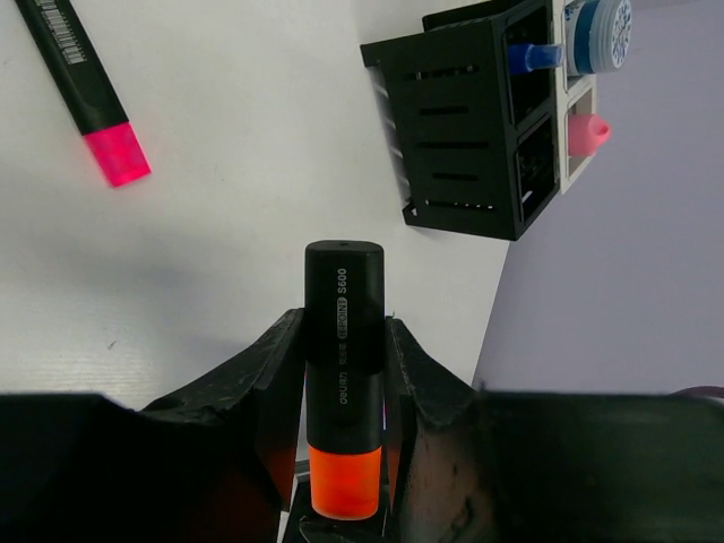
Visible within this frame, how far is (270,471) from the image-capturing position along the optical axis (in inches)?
3.37

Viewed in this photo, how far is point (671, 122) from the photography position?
62.2 centimetres

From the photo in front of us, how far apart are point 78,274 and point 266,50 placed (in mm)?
205

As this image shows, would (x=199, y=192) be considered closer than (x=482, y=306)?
Yes

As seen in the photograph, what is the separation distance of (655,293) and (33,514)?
0.711 metres

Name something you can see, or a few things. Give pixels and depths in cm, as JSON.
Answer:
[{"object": "black organiser", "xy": [453, 136], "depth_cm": 38.7}, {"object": "blue-capped marker", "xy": [531, 57], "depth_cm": 35.3}, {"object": "orange-capped highlighter", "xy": [345, 307], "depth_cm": 13.3}, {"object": "table", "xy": [248, 204], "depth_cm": 34.3}, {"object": "white organiser", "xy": [575, 169], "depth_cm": 48.7}, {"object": "pink-capped highlighter", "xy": [85, 85], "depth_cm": 23.9}]

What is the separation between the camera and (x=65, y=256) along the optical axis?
0.853 ft

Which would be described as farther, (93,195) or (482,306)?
(482,306)

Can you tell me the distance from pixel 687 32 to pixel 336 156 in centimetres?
58.9

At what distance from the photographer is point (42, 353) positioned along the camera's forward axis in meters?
0.261

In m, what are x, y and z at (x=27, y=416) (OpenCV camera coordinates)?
(-0.025, 0.011, 0.033)

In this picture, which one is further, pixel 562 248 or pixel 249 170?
pixel 562 248

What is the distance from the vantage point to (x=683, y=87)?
619mm

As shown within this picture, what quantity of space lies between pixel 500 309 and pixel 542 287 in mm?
76

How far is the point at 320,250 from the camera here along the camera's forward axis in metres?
0.132

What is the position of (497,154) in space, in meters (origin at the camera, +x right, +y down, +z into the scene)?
(0.113, -0.101, 0.370)

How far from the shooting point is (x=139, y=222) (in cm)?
28.7

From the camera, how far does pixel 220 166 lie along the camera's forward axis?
12.60 inches
